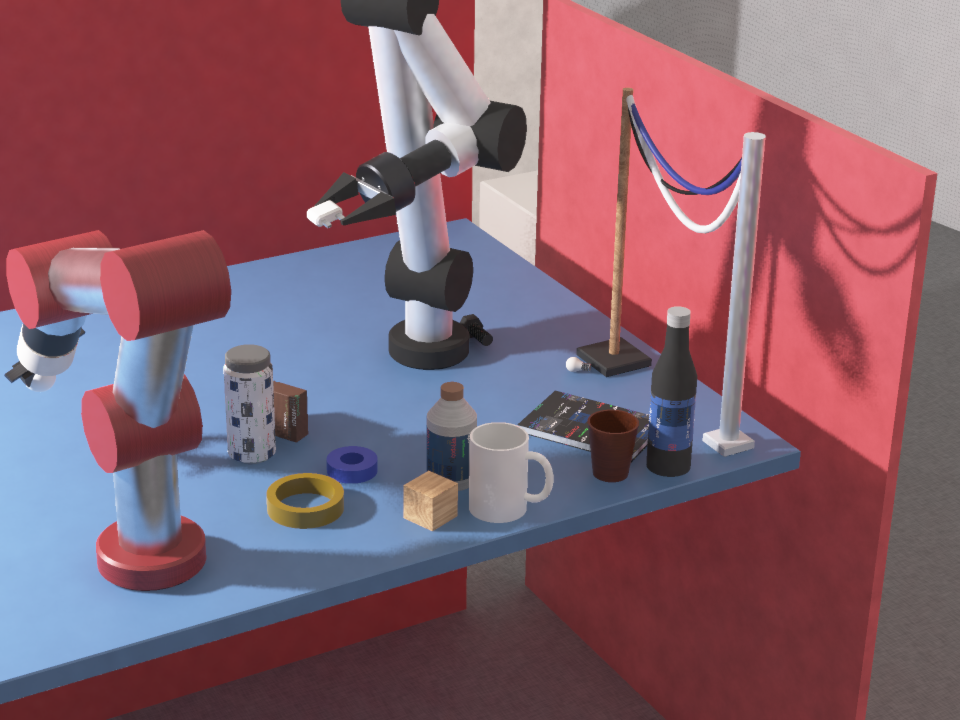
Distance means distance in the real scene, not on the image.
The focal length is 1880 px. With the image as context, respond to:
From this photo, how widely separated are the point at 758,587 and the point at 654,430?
0.641 meters

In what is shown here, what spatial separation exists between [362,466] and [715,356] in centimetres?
75.4

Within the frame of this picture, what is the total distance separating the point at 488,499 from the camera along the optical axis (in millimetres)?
2397

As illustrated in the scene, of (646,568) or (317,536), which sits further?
(646,568)

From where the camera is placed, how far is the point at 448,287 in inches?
107.74

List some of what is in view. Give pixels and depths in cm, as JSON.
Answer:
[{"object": "cup", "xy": [612, 443], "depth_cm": 247.0}]

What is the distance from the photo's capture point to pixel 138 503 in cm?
223.3

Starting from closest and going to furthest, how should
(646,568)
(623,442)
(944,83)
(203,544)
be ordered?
(203,544) → (623,442) → (646,568) → (944,83)

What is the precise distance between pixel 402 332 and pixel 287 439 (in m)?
0.313

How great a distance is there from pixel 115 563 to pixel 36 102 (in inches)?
35.26

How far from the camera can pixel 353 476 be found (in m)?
2.488

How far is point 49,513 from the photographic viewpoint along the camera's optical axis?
2.414 metres

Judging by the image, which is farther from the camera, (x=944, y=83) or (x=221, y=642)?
(x=944, y=83)

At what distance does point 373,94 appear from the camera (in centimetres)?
312.7

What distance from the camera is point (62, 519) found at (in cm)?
240.1

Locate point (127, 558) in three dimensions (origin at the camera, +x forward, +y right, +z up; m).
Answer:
(2.258, -0.423, -0.238)

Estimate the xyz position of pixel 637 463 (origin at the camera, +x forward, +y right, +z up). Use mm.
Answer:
(2553, 214, -140)

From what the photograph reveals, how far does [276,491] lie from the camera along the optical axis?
2.429m
